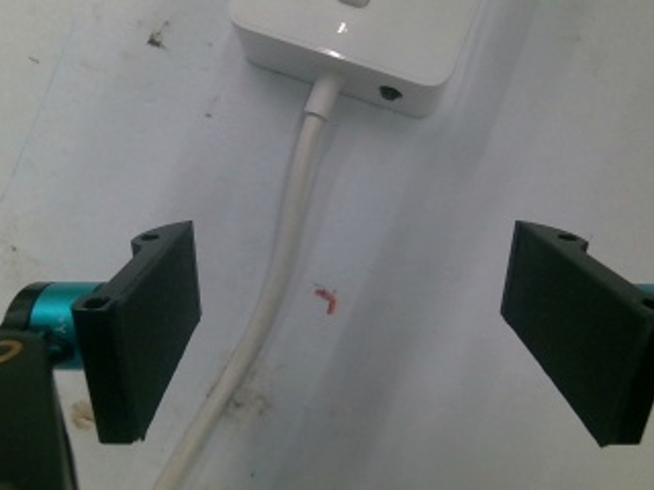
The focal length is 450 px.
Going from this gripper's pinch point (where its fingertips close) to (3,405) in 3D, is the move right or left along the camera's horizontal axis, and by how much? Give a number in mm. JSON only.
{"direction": "left", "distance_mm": 47}

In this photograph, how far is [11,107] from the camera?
0.195 m

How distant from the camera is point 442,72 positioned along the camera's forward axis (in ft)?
0.507

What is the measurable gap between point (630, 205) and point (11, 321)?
0.663 ft

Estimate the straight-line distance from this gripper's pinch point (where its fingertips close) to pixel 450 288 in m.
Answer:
0.077

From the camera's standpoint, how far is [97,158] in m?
0.191

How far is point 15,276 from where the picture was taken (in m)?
0.189

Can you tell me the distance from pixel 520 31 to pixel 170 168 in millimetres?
156

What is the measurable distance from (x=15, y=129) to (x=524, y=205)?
0.223 metres

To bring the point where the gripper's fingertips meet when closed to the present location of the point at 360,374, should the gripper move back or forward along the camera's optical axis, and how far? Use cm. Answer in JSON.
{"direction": "forward", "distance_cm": 6.3}

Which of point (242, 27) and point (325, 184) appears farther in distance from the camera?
point (325, 184)

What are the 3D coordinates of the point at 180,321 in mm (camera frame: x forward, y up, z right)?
(99, -17, -33)

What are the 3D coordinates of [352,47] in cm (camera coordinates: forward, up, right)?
(15.7, 7.0, 0.9)

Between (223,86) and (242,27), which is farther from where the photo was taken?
(223,86)

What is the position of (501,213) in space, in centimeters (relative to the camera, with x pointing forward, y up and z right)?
(17.8, 1.3, 6.9)

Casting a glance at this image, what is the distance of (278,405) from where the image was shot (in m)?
0.178

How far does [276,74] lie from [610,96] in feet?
0.443

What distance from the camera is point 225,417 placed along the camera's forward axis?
0.179 m

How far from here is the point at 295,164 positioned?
179 millimetres

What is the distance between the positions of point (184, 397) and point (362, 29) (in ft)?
0.518

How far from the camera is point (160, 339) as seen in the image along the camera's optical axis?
0.087m

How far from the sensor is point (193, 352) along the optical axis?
0.182 metres

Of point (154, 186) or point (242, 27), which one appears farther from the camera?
point (154, 186)

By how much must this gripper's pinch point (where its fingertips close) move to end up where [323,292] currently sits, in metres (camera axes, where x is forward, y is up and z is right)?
(0.066, -0.012, -0.007)

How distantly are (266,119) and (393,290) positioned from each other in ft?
0.292
